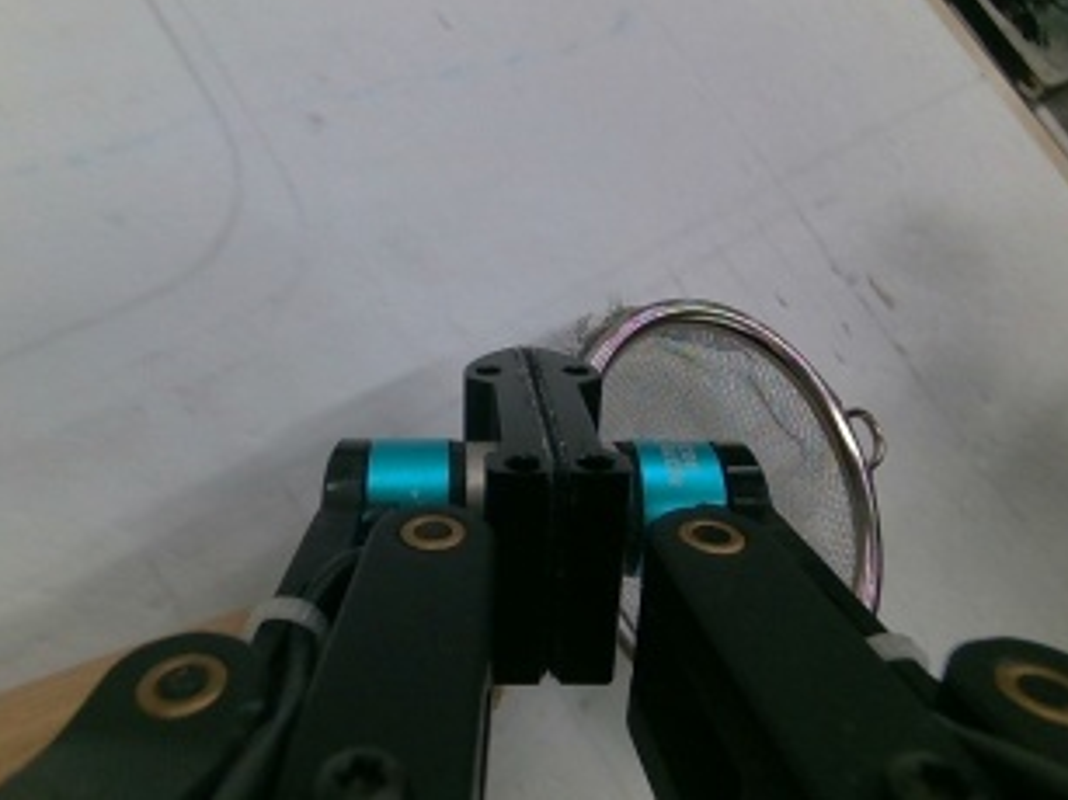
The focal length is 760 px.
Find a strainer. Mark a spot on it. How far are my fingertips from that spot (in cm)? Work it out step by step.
Where the fingertips would meet: pixel (516, 432), depth ≈ 11.4 cm
Strainer: pixel (711, 380), depth ≈ 14.9 cm
Ahead = object depth − fingertip depth = 14.9 − 11.4 = 3.5 cm
Right of the fingertips ≈ 4.1 cm
Down from the fingertips ≈ -0.8 cm
Distance = √(ahead² + right² + down²) = √(3.5² + 4.1² + (-0.8)²) = 5.4 cm
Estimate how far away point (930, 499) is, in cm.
17.2
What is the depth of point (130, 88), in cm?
11.7
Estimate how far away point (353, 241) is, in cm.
12.6
